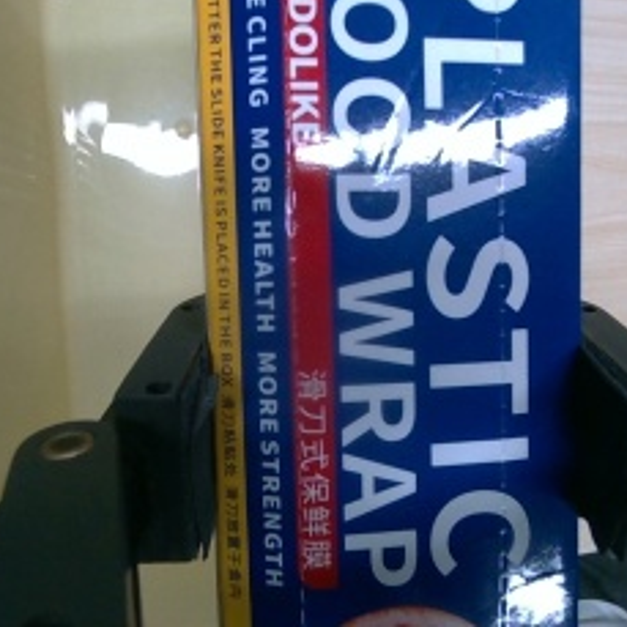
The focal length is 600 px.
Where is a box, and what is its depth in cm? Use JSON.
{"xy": [390, 86], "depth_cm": 8.0}
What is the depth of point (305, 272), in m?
0.081
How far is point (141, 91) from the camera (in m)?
0.324
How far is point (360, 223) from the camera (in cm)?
8.1
